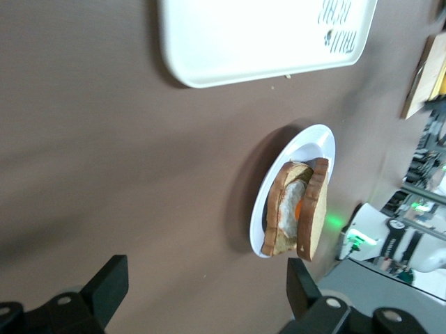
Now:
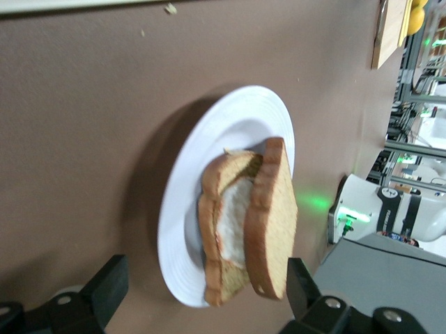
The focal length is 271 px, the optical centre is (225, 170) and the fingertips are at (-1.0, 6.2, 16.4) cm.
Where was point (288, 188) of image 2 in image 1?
[325, 194]
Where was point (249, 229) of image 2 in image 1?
[304, 209]
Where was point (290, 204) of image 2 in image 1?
[324, 205]
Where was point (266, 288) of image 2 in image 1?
[306, 248]
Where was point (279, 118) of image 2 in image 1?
[329, 147]
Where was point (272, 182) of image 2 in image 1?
[320, 185]
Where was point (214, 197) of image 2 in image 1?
[281, 187]
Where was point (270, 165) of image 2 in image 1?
[318, 175]
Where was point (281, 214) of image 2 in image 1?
[321, 208]
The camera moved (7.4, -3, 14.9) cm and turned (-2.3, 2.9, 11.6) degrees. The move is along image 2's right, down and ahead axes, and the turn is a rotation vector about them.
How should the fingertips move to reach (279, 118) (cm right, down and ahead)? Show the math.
Same point in image 1: (329, 147)
Lens distortion: small, but the parallax is too slight for a reliable depth
Depth by eye ~ 29.2 cm
Right of the camera = (x - centre x) * depth / focal length = (279 - 225) * 29.2 / 271 = 5.8 cm
Down from the camera = (y - centre y) * depth / focal length = (118 - 170) * 29.2 / 271 = -5.6 cm
Offset = (right, down, depth) - fingertips = (5.8, -5.6, 29.2) - (-1.0, 6.2, 16.4) = (6.8, -11.8, 12.8) cm
Would closing now pinch that exact spot? no
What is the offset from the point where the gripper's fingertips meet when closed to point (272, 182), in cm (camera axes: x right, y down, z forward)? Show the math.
Same point in image 1: (320, 185)
Lens distortion: small
Corrected for the turn = (320, 185) rotated by (2.3, -2.9, -11.6) degrees = (305, 156)
Parallax in x = 305 - 272 = 33 px
Pixels from centre = 305 - 225 = 80 px
Depth = (focal length * move right - pixels from centre * move ahead) / parallax = (271 * 7.4 - 80 * 14.9) / 33 = (2005.4 - 1192) / 33 = 813.4 / 33 = 24.6 cm
Right of the camera = (x - centre x) * depth / focal length = (272 - 225) * 24.6 / 271 = 4.3 cm
Down from the camera = (y - centre y) * depth / focal length = (182 - 170) * 24.6 / 271 = 1.1 cm
Offset = (right, down, depth) - fingertips = (4.3, 1.1, 24.6) - (-1.0, 6.2, 16.4) = (5.3, -5.1, 8.2) cm
Would closing now pinch that exact spot? no
